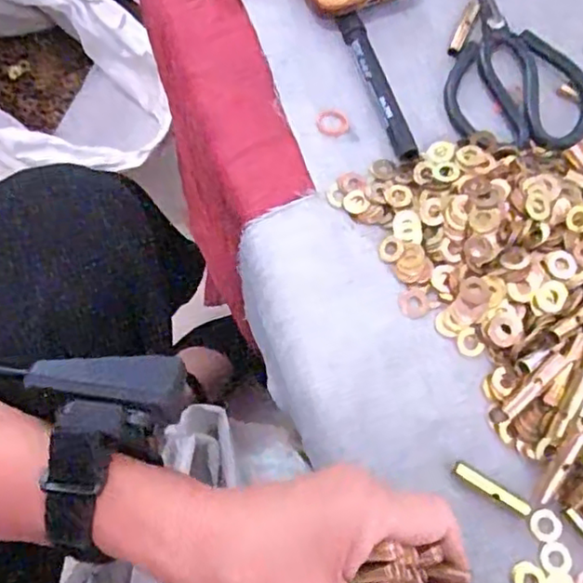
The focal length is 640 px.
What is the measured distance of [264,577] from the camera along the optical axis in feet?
0.850

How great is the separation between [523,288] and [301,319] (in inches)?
4.98

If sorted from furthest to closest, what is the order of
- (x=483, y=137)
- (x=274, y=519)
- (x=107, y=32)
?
(x=107, y=32) → (x=483, y=137) → (x=274, y=519)

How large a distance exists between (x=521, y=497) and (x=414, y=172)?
0.198m

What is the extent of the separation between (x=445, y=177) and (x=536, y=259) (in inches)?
2.93

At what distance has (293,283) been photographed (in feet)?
1.188

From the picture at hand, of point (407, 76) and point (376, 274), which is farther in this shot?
point (407, 76)

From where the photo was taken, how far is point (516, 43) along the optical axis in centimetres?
43.1

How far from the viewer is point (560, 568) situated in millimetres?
334

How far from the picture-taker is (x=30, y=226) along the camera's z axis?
367mm

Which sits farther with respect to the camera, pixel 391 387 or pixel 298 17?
pixel 298 17

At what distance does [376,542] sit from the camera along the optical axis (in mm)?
265

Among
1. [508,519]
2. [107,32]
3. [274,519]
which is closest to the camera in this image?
[274,519]

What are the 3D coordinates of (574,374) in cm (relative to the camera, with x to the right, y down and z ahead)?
(15.1, 4.4, 34.4)

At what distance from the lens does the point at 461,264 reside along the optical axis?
0.372 meters

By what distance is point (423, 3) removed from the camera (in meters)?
0.449

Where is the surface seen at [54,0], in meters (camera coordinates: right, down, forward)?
(-0.239, -0.293, 0.644)

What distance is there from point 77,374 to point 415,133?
25.0 centimetres

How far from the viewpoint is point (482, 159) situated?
0.395 m

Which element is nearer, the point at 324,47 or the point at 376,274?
the point at 376,274

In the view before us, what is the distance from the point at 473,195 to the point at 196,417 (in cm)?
22.9

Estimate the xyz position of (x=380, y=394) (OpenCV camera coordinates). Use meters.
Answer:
(0.049, 0.057, 0.351)

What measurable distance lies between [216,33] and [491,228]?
0.221 meters
